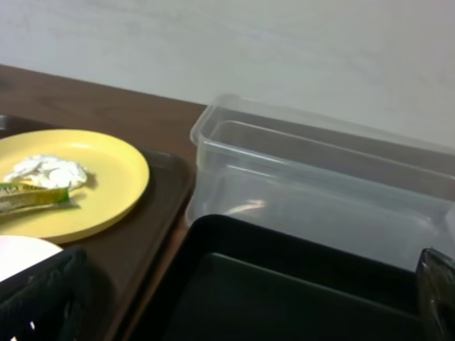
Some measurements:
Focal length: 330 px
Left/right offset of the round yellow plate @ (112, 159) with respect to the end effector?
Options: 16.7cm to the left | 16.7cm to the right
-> 16.7cm to the left
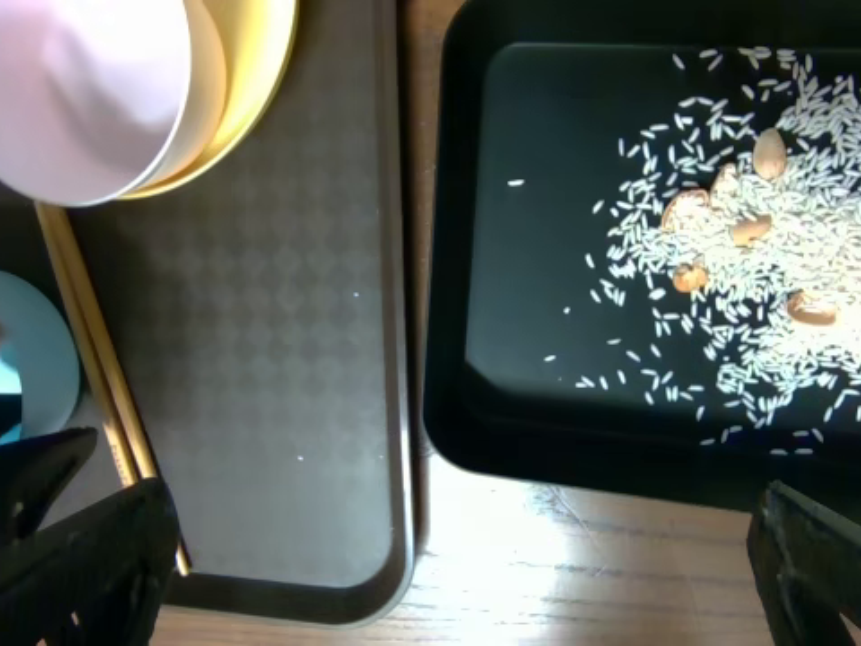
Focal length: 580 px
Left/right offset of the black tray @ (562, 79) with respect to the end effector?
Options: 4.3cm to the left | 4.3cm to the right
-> 4.3cm to the right
